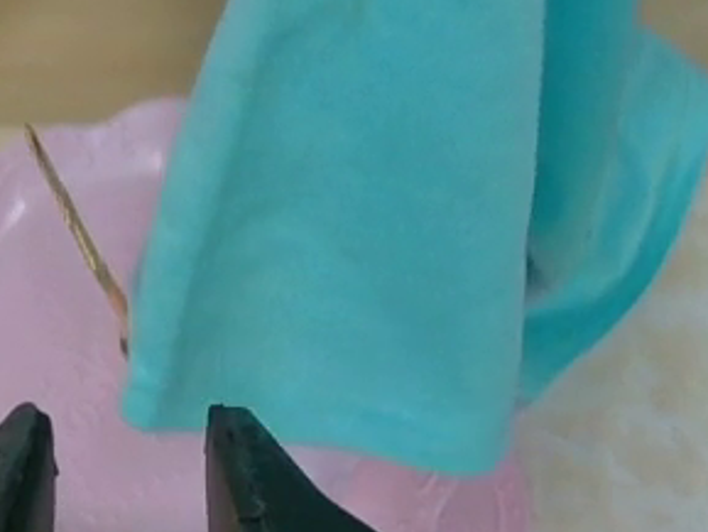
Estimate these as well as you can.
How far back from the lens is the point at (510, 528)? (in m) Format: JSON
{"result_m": 0.470}
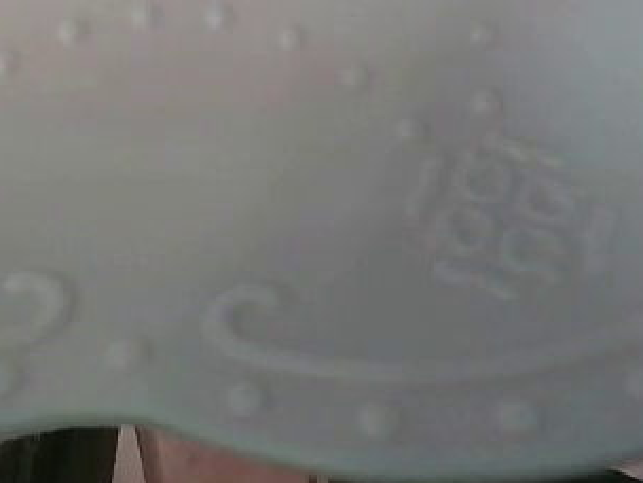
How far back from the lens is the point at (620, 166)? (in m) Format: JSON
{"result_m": 0.062}
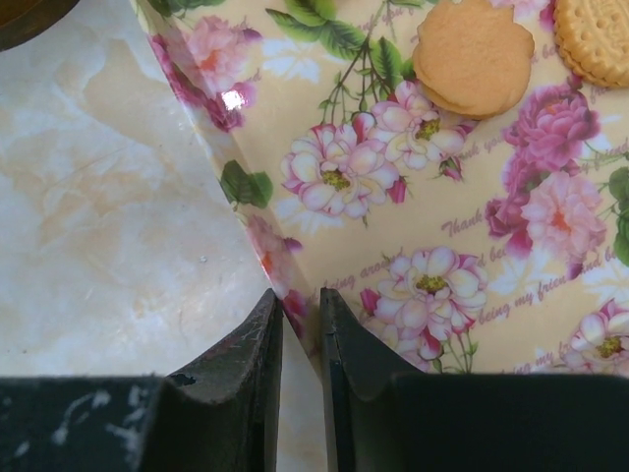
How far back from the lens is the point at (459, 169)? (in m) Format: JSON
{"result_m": 0.154}
